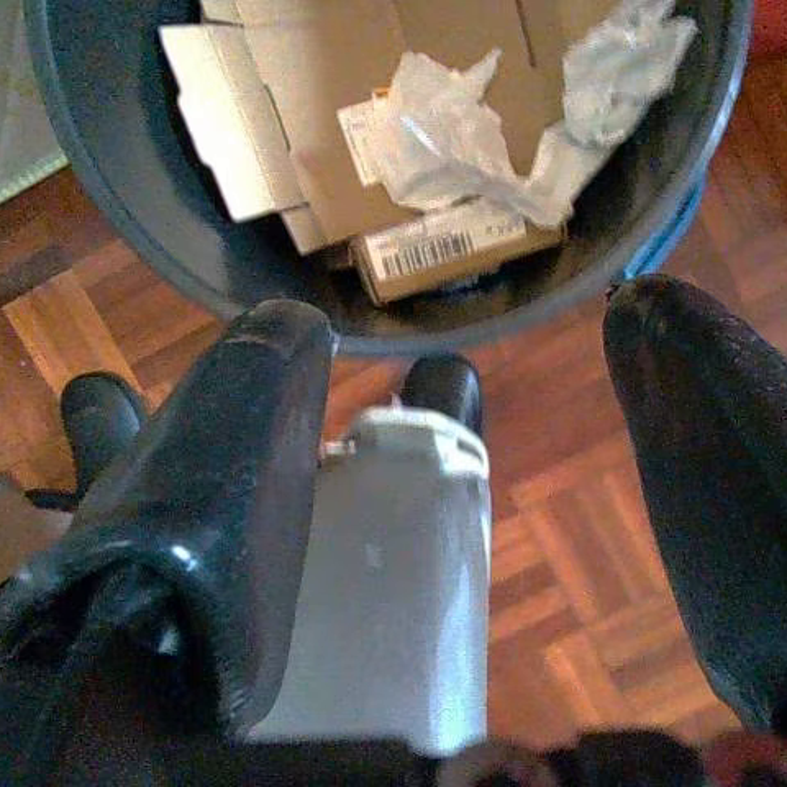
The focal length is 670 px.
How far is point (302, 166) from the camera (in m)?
0.33
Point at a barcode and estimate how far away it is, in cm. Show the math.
Position in the image: (441, 245)
Edges: (384, 268), (471, 239)
Span in pixels = sqrt((471 - 384)**2 + (268 - 239)**2) = 92 px
Actual span ~ 4.6 cm
Distance from the camera = focal length * actual span / span in pixels = 670 * 4.6 / 92 = 33.5 cm
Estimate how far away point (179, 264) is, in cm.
25.5
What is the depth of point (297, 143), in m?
0.33
